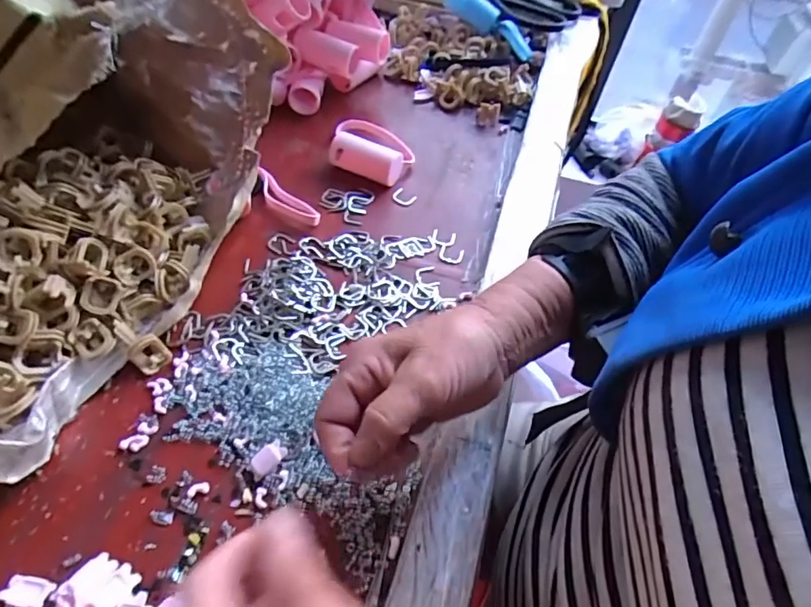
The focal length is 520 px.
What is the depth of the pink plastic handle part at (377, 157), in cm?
49.0
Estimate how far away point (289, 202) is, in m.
0.45
